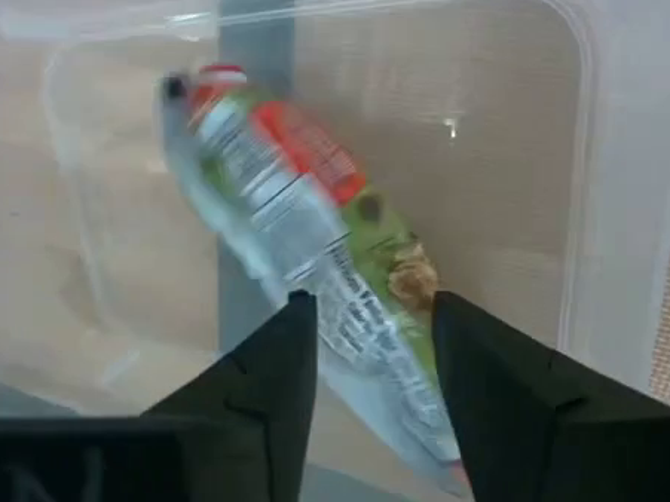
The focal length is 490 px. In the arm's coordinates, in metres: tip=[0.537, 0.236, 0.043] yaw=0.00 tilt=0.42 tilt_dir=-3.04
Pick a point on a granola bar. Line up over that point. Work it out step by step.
Granola bar: at (305, 253)
Spot straight below the gripper: (405, 285)
Offset right in the image ≈ -0.027 m
Offset up in the image ≈ 0.006 m
Image right, in the arm's axes = (cos(yaw), sin(yaw)) = (cos(0.00), sin(0.00)) = (1.000, 0.000)
Image up, in the arm's axes = (-sin(yaw), cos(yaw)) = (0.000, 1.000)
Move = offset right * image right + offset up * image up = -0.027 * (1.000, 0.000) + 0.006 * (0.000, 1.000) = (-0.027, 0.006) m
New position = tip + move = (0.537, 0.236) + (-0.027, 0.006) = (0.510, 0.242) m
Distance to move = sqrt((-0.027)^2 + 0.006^2) = 0.028 m
Already lined up (within 0.02 m)? 0.028 >= 0.02, so no
